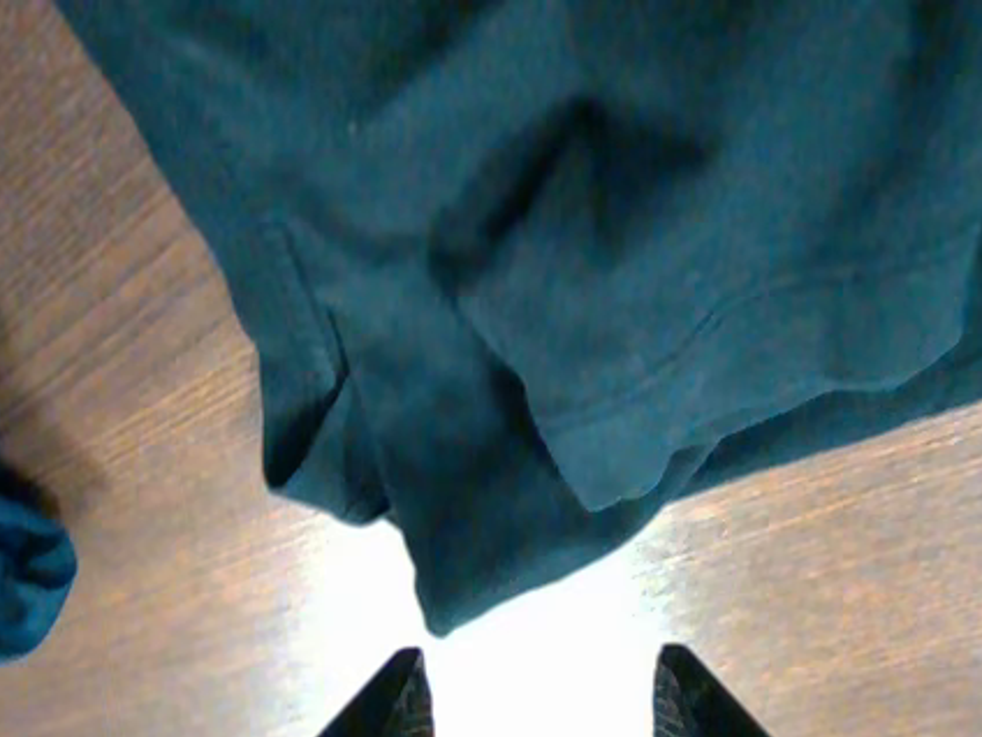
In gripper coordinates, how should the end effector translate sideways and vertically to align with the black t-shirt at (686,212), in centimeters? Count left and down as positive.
[-2.5, -4.7]
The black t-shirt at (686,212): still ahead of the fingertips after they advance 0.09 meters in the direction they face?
No
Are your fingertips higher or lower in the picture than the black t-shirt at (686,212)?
Lower
